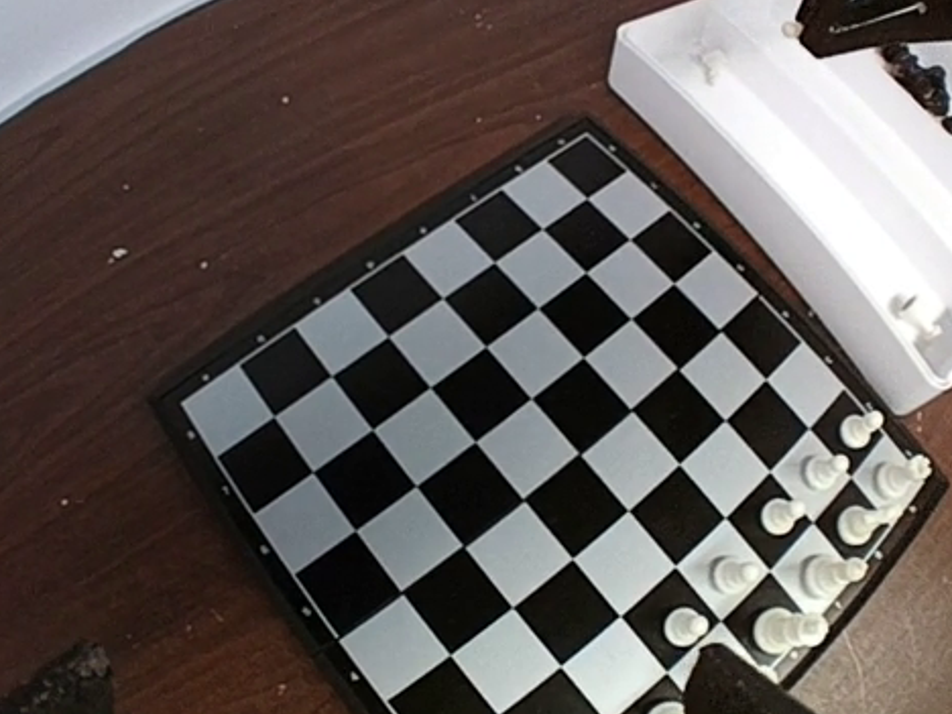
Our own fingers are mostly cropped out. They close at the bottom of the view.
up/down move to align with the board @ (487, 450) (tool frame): Down: 3.0 inches
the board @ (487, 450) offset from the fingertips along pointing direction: 7.0 inches
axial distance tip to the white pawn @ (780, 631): 4.1 inches
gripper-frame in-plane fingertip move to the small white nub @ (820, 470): Right: 7.5 inches, down: 3.1 inches
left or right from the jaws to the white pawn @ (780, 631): Right
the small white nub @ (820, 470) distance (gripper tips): 10.1 inches
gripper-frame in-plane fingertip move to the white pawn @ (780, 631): Right: 6.2 inches, down: 4.8 inches
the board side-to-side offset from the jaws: Right: 1.4 inches
